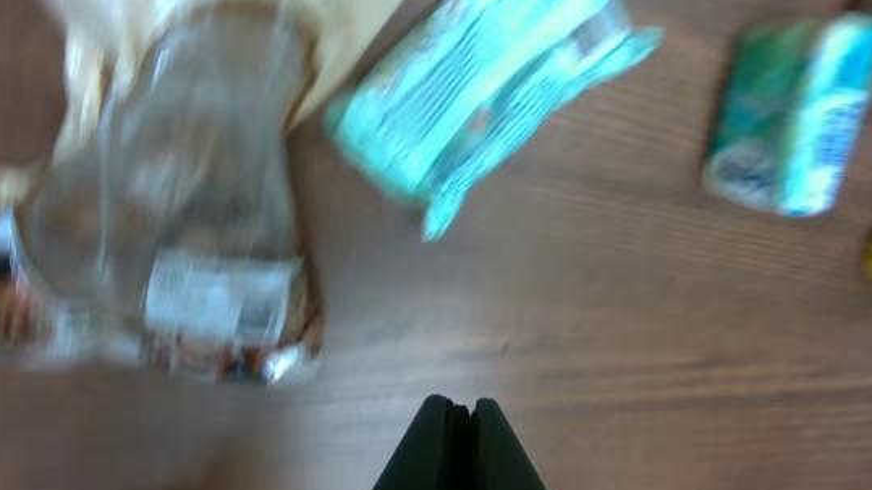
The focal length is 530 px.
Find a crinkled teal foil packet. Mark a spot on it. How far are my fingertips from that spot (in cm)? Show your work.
Where the fingertips would meet: at (456, 423), depth ≈ 9.5 cm
Crinkled teal foil packet: at (529, 36), depth ≈ 19.8 cm
Ahead = object depth − fingertip depth = 19.8 − 9.5 = 10.3 cm
Right of the fingertips ≈ 2.7 cm
Down from the fingertips ≈ -11.0 cm
Total distance = √(ahead² + right² + down²) = √(10.3² + 2.7² + (-11.0)²) = 15.3 cm
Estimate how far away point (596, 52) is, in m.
0.204
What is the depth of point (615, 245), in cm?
26.1
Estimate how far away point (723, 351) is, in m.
0.291
